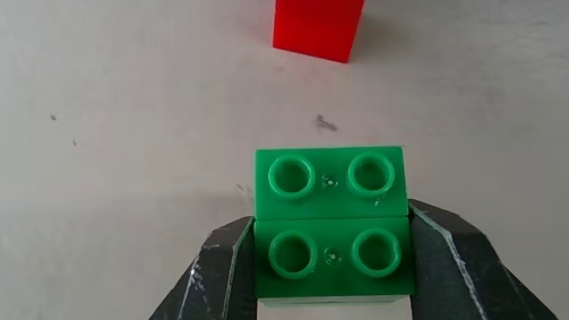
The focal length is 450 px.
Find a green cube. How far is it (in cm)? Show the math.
Pixel: (352, 181)
Edges: (255, 185), (404, 181)
Size in pixels = √((404 − 255)² + (185 − 181)²) = 149 px
Actual size ≈ 3.2 cm
Distance from the camera = focal length × actual size ÷ size in pixels = 450 × 3.2 ÷ 149 = 9.7 cm
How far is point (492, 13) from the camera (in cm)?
18.0
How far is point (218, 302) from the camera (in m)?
0.067
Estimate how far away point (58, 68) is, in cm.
15.9
